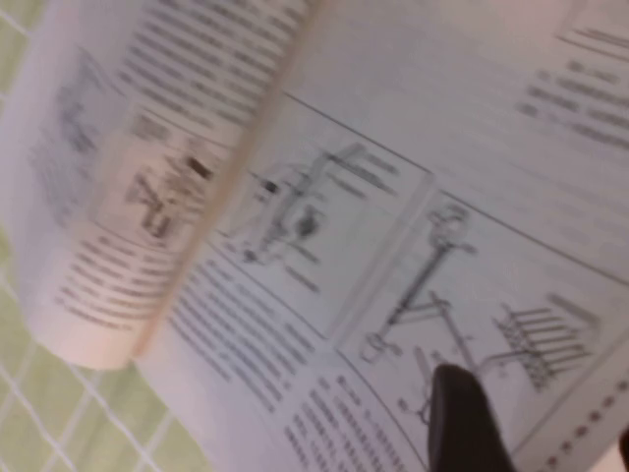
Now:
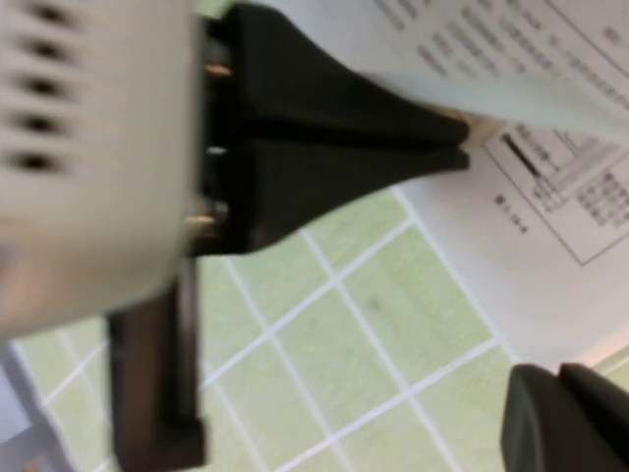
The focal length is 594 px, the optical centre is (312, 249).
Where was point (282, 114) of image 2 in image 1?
out of view
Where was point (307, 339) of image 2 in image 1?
out of view
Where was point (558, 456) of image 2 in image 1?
on the gripper
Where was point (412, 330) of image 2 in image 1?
out of view
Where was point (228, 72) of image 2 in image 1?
out of view
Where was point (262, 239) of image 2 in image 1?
moved
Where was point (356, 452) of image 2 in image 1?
out of view
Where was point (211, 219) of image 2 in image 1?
out of view
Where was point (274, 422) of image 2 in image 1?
out of view
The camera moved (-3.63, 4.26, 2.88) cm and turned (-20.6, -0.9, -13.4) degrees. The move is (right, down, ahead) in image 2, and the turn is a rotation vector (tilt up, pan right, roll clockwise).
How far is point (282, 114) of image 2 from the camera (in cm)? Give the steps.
In image 1: out of view, so can't triangulate
Depth by eye: about 13.2 cm
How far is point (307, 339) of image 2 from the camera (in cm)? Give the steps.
In image 1: out of view, so can't triangulate
Depth by eye: about 24.2 cm
